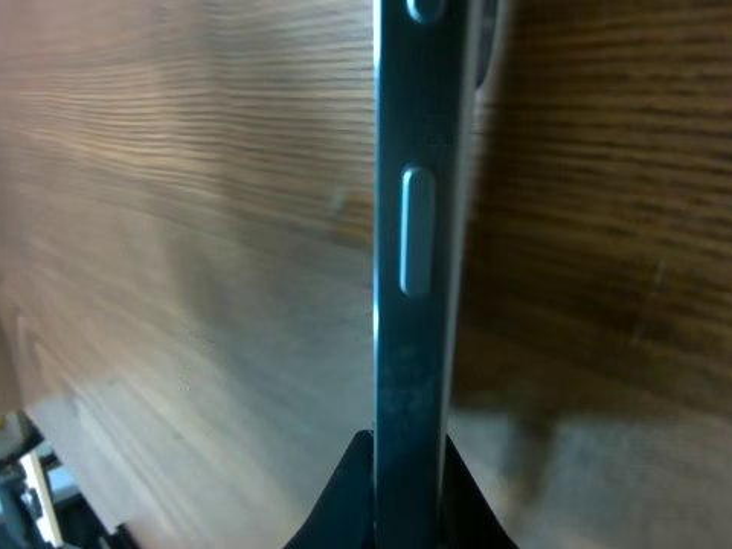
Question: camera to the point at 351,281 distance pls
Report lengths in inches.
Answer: About 6 in.

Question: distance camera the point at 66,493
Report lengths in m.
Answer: About 2.05 m.

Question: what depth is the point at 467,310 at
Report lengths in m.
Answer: About 0.12 m.

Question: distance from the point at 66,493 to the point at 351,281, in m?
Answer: About 2.40 m.

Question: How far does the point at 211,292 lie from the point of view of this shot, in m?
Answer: About 0.22 m.

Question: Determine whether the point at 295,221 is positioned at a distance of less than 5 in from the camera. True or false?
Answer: False.

